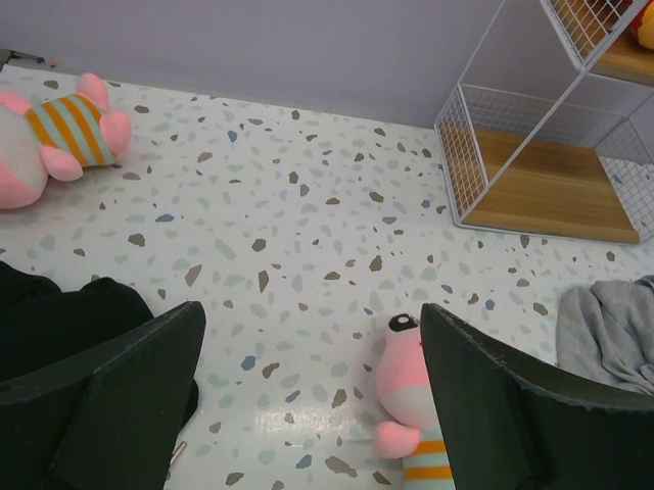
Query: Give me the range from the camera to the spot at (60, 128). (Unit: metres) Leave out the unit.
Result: 0.401
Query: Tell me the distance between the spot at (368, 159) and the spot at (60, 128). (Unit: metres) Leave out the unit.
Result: 0.366
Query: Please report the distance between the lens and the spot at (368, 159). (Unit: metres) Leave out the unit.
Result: 0.565
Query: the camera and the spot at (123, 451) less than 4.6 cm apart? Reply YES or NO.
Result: NO
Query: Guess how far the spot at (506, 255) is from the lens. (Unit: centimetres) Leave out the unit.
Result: 53.1
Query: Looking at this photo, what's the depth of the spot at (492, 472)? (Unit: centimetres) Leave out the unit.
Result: 8.5
